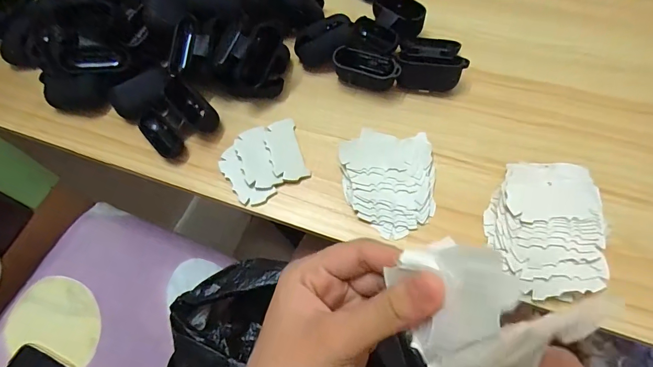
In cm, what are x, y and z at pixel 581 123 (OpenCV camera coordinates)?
(24.9, -5.9, 37.2)

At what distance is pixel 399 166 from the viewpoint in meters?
0.35

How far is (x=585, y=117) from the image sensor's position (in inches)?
14.68

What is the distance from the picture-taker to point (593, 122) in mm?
370

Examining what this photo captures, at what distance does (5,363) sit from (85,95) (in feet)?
1.06

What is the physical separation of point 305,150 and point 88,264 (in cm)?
33.6

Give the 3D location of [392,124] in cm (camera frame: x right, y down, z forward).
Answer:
(6.7, -6.0, 39.1)

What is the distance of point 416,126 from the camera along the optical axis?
390mm

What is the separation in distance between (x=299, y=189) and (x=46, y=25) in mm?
320

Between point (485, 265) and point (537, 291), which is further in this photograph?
point (537, 291)

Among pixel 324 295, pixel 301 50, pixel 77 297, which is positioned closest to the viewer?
pixel 324 295

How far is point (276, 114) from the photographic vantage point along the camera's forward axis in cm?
40.2

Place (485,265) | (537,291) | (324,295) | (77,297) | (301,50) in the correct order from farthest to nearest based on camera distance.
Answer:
(77,297) → (301,50) → (537,291) → (324,295) → (485,265)

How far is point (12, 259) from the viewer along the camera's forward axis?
1.558 feet

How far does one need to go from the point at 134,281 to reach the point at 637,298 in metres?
0.54

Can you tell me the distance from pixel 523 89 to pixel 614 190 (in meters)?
0.13

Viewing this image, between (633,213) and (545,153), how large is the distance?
0.09m

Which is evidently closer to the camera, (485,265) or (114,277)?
(485,265)

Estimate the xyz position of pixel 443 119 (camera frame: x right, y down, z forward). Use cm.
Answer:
(12.1, -6.6, 39.3)

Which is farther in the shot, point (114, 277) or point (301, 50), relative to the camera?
point (114, 277)

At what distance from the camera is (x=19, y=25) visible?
42.7 centimetres

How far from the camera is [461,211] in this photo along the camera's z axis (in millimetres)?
349

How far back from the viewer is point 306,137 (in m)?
0.39
